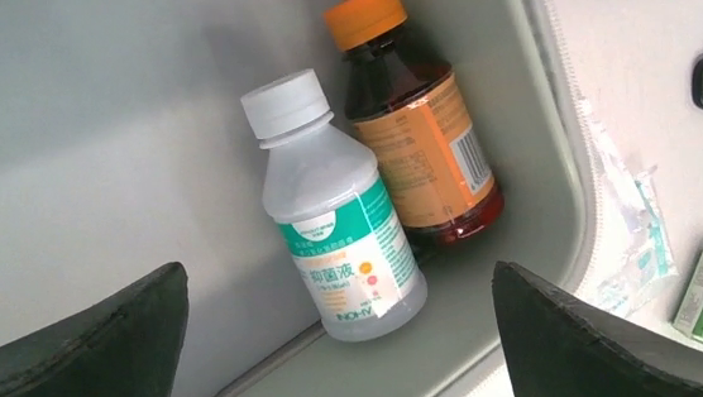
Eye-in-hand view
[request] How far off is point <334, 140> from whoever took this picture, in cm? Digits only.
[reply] 19
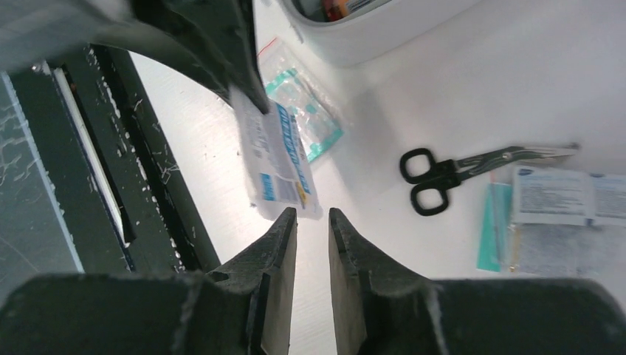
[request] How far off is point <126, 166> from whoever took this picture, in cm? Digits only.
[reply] 36
